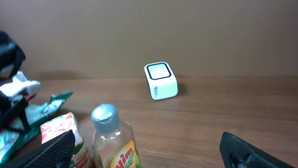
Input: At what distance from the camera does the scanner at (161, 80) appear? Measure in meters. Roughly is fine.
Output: approx. 0.49 meters
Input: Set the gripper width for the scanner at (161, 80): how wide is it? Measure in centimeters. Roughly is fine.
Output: approx. 9 centimeters
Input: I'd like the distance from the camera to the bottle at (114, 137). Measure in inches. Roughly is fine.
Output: approx. 7 inches
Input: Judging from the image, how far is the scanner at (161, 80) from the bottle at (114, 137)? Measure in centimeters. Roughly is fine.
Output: approx. 32 centimeters
